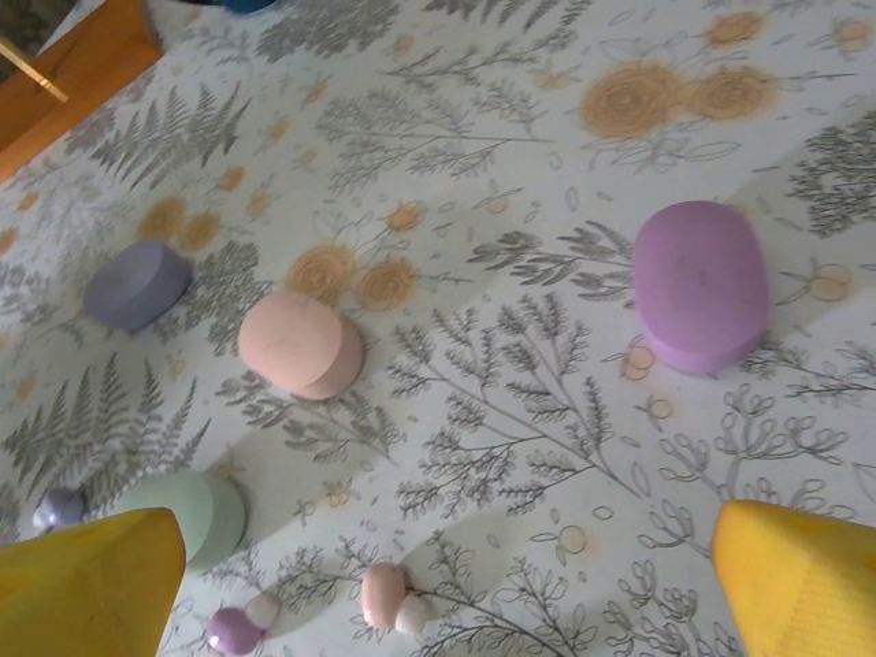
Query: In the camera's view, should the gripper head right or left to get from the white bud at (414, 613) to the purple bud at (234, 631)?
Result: left
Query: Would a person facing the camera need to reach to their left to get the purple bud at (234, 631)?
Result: no
